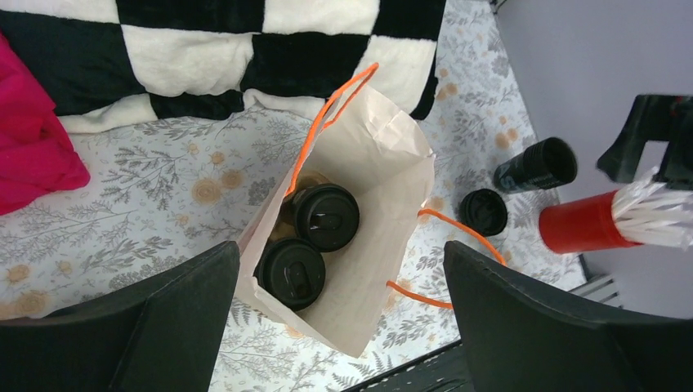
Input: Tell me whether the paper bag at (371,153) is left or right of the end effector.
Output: right
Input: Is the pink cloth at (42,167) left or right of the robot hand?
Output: left
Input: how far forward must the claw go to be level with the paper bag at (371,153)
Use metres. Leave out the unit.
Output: 0.222
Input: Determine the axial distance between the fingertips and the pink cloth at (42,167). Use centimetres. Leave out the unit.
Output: 20.4
